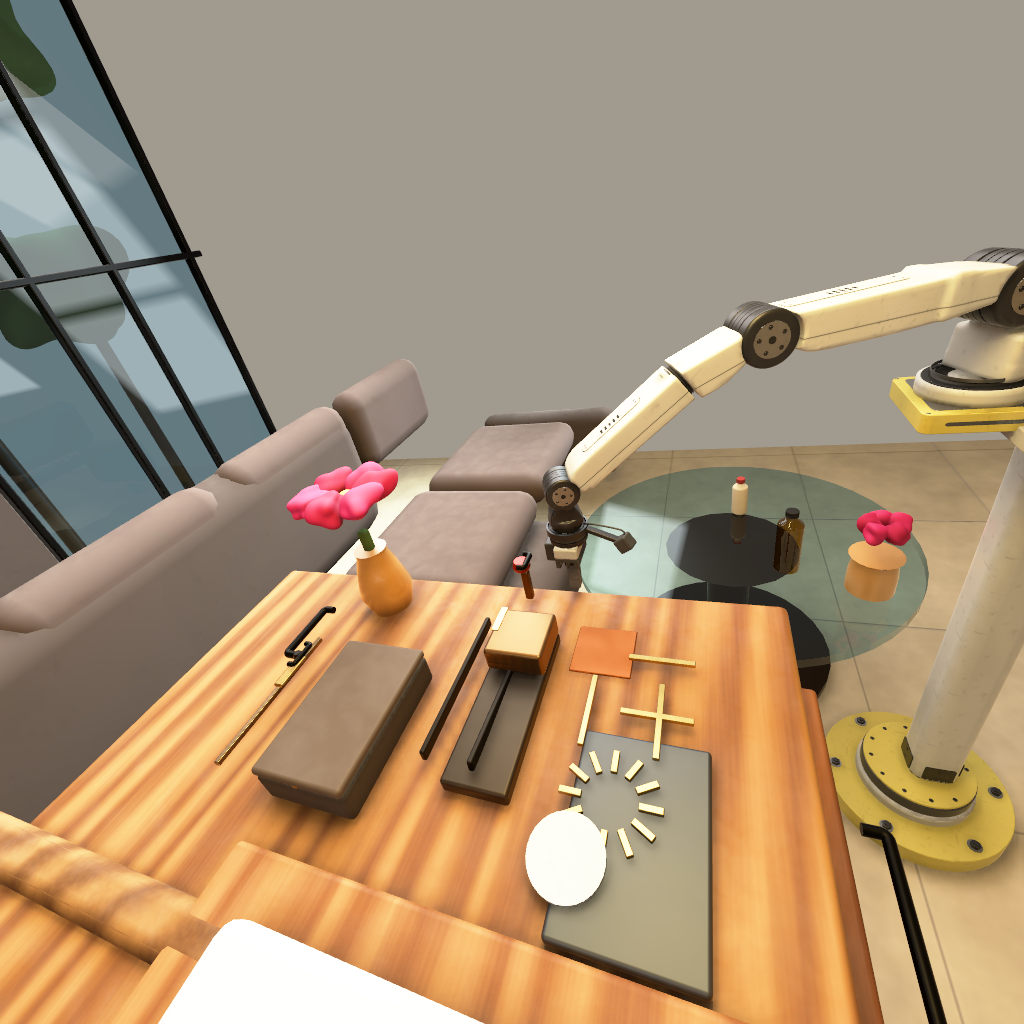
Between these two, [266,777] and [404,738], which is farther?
[404,738]

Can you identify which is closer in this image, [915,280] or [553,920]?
[553,920]

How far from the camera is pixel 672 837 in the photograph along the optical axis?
0.500 m

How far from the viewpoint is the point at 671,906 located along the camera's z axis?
1.485ft

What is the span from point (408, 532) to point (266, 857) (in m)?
1.080

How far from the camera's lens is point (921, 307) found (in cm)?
60.8

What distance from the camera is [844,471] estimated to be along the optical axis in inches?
93.60

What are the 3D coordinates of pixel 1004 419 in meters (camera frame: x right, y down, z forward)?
(0.661, -0.124, 0.651)

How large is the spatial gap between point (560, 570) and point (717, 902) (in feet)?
3.596

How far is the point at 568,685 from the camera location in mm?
699

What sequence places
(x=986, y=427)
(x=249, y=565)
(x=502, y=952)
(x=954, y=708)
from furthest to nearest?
(x=249, y=565) > (x=954, y=708) > (x=986, y=427) > (x=502, y=952)

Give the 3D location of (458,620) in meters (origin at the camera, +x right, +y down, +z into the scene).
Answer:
(-0.095, 0.192, 0.859)

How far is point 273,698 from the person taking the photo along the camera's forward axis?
0.714 metres

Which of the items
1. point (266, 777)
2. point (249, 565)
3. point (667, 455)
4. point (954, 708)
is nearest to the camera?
point (266, 777)

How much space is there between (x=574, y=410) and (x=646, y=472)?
60.7 cm

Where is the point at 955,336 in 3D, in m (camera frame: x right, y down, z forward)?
(0.651, -0.258, 0.712)

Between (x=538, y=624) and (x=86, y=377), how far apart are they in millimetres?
2563

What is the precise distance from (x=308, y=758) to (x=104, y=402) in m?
2.454

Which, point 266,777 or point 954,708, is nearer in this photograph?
point 266,777

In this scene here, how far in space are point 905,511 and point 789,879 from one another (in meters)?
2.137

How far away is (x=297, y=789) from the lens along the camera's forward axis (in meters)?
0.592

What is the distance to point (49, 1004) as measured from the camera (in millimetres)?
494

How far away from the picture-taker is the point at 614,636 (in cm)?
75.4
